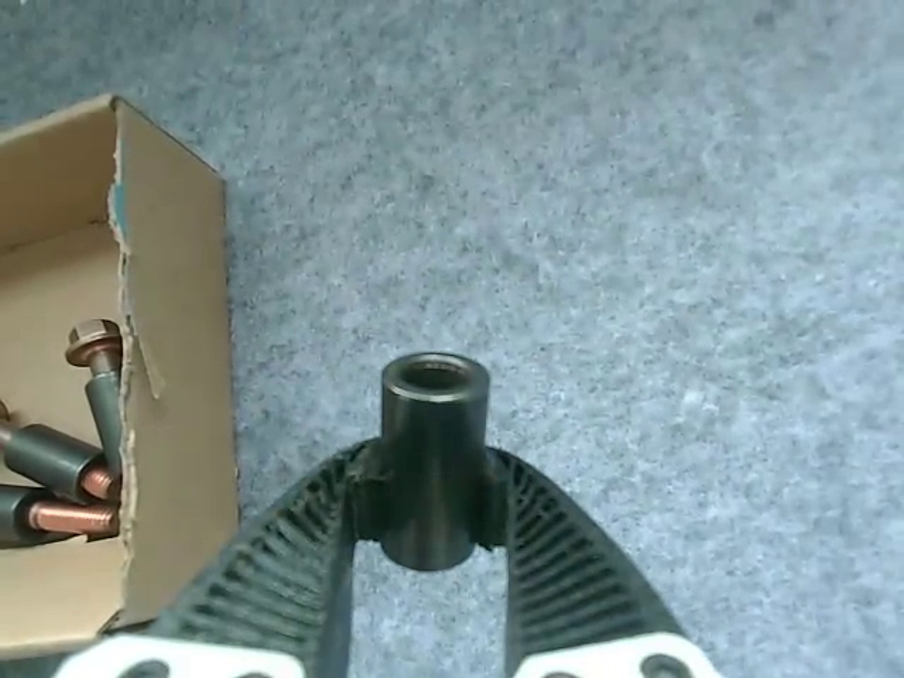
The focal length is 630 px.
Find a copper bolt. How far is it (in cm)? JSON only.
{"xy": [95, 339], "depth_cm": 21.0}
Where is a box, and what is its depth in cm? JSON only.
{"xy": [76, 184], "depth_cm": 22.5}
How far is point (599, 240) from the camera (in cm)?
19.1
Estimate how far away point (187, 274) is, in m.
0.20
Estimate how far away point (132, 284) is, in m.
0.18
